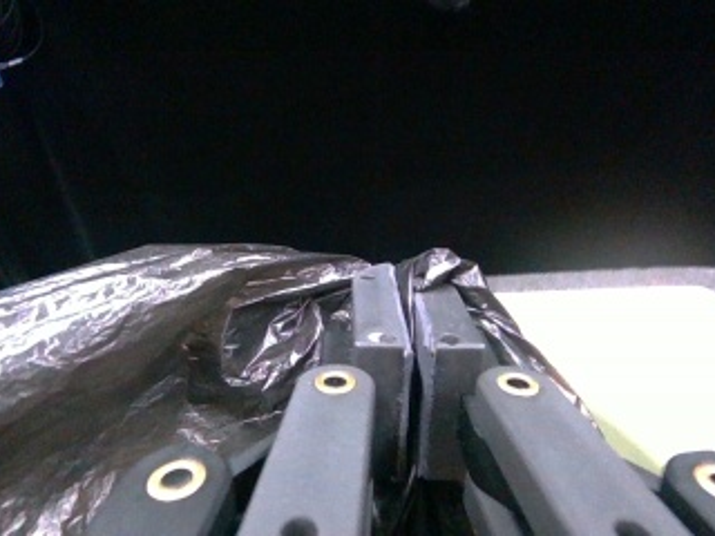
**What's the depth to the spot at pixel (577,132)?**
1165 mm

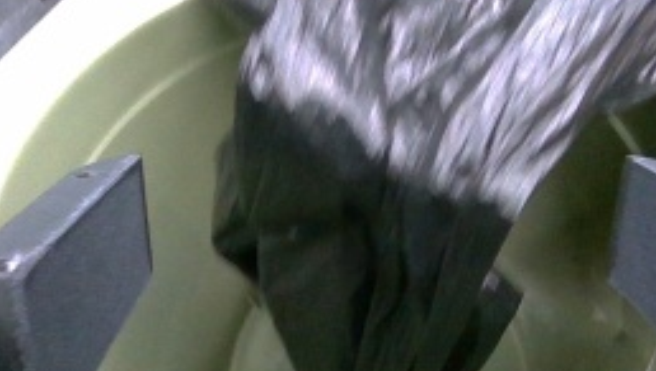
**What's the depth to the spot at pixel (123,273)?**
88 mm

